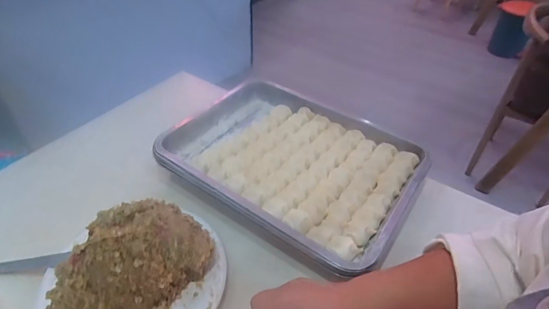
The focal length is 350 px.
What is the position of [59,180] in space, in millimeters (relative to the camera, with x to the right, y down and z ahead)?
(-381, 45, 616)

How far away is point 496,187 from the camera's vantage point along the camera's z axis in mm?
1511

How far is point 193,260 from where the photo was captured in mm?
427

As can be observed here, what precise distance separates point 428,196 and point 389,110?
148.2 centimetres

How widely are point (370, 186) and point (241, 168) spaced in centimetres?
20.0

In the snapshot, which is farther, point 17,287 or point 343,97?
point 343,97

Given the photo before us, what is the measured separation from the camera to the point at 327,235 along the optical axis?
0.455m

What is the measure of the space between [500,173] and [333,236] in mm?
1286

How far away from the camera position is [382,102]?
196.1 centimetres

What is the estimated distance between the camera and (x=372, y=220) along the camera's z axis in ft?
1.581

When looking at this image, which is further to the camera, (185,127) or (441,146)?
(441,146)

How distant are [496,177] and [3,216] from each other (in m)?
1.615

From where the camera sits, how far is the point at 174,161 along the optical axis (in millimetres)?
527

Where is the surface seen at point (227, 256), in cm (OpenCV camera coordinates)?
(-6.5, 14.2, 48.3)

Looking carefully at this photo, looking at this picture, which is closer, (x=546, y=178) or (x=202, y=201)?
(x=202, y=201)

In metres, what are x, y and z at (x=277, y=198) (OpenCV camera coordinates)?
(0.004, 0.063, 0.502)

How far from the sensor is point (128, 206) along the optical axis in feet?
1.436

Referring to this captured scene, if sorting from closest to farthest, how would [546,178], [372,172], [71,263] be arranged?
[71,263]
[372,172]
[546,178]

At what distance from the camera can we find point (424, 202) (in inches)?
22.25

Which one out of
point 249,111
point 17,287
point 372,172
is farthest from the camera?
point 249,111

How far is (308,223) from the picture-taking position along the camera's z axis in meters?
0.478

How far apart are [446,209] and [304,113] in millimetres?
288

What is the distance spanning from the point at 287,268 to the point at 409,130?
1735 millimetres
